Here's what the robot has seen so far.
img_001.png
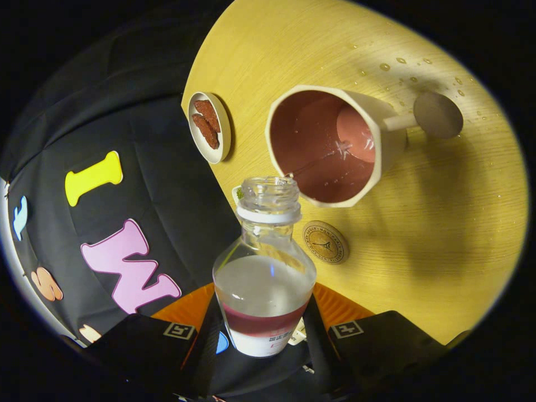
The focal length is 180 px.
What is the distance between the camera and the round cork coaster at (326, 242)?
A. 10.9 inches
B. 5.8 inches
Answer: A
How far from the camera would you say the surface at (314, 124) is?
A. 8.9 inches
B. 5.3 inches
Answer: B
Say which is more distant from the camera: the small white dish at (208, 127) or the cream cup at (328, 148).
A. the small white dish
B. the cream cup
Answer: A
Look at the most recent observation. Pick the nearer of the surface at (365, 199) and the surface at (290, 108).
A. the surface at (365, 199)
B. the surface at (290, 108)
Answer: B
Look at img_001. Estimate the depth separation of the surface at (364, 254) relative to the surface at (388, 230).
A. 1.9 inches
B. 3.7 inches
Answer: A
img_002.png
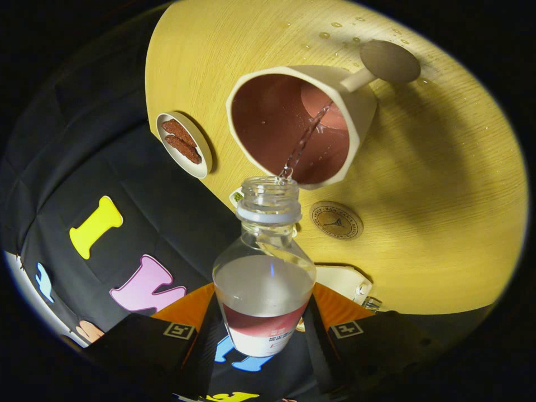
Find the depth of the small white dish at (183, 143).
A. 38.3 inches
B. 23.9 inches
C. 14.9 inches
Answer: C
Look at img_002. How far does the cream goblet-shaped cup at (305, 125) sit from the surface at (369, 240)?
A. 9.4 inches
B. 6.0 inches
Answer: A
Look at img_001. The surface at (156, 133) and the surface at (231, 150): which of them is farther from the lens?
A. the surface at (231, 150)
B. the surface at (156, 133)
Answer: B
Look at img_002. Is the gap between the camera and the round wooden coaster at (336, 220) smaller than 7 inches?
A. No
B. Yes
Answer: A
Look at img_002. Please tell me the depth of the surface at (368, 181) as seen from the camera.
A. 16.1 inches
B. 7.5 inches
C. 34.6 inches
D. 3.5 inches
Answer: B
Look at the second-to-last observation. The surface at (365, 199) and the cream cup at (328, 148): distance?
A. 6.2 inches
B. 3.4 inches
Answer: B
